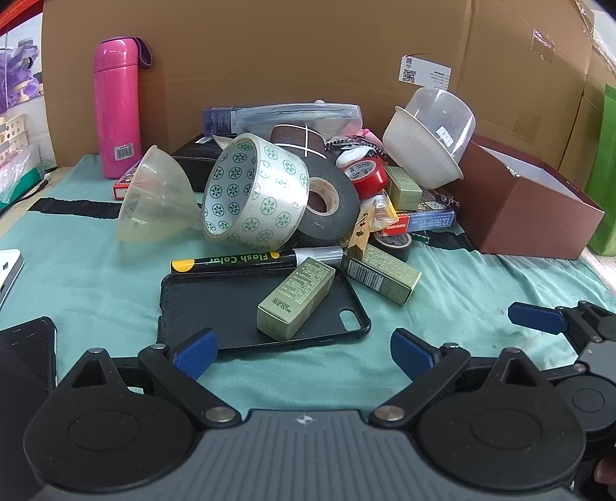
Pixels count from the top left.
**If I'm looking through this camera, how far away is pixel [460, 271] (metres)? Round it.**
approximately 0.26 metres

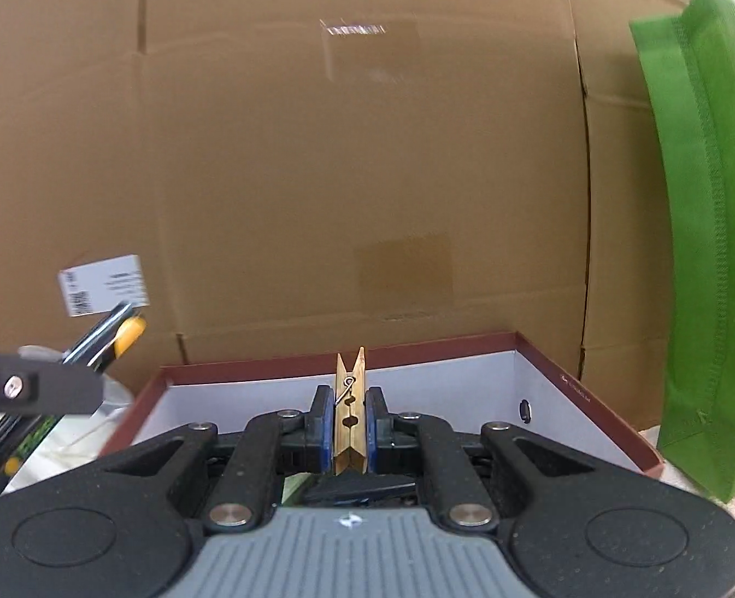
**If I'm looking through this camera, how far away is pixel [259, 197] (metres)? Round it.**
approximately 0.27 metres

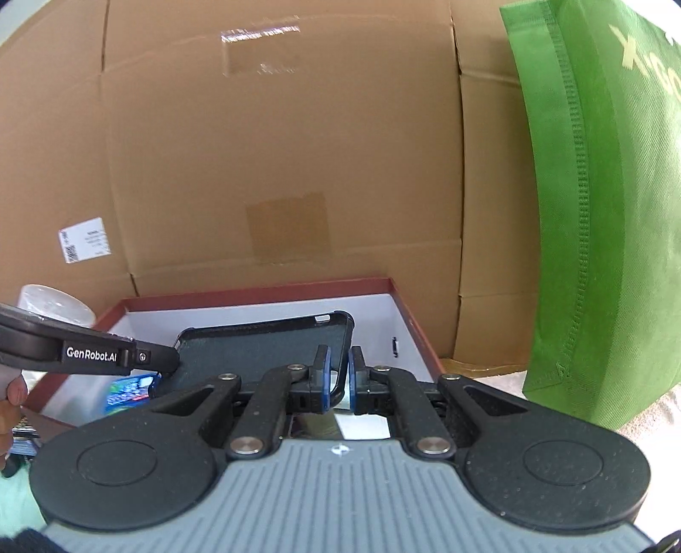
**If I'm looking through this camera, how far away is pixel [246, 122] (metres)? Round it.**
approximately 0.24 metres

